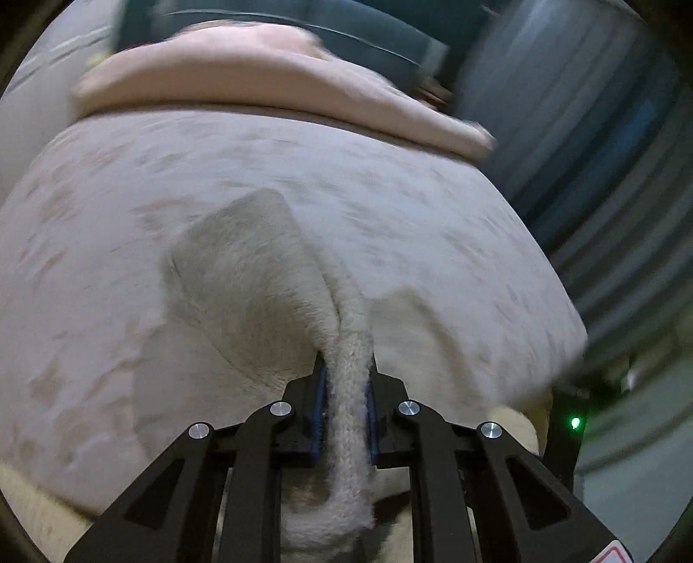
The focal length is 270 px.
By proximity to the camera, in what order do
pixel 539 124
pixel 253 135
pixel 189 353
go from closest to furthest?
pixel 189 353
pixel 253 135
pixel 539 124

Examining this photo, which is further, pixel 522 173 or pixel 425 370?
pixel 522 173

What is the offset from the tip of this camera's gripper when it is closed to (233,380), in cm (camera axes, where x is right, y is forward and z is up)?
(-10.6, 9.4, -4.9)

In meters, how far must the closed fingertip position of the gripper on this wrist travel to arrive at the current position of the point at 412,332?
0.269

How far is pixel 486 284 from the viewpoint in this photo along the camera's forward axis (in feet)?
1.746

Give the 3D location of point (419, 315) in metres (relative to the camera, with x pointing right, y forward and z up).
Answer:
(0.113, 0.402, -0.036)

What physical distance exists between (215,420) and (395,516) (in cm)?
21.6

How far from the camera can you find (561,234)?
40.96 inches

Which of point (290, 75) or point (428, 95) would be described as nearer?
point (290, 75)

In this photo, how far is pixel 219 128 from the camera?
1.657ft

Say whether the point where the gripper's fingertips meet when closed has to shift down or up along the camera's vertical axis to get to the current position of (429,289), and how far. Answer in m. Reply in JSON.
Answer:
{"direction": "up", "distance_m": 0.039}

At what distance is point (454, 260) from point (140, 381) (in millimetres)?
567

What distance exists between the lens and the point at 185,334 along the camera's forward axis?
0.246 meters

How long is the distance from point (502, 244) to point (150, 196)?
87.9cm

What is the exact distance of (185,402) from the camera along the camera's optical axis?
0.213 meters

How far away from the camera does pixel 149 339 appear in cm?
22.9

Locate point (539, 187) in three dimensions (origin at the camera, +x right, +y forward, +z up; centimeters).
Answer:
(106.6, 111.7, 57.8)

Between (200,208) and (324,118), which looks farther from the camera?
(324,118)

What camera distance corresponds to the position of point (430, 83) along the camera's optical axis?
150.9 cm

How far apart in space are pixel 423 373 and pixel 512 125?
5.527 feet

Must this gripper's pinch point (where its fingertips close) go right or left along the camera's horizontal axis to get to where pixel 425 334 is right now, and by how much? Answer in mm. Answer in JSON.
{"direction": "right", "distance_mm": 118}

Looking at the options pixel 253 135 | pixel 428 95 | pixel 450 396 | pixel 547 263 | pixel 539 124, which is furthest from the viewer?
pixel 428 95

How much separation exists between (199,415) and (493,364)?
0.444 meters

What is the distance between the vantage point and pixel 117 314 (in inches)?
8.78

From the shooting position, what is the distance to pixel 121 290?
9.39 inches

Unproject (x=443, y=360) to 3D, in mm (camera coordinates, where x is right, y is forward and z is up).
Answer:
(144, 372, -102)

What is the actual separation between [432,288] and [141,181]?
0.552 metres
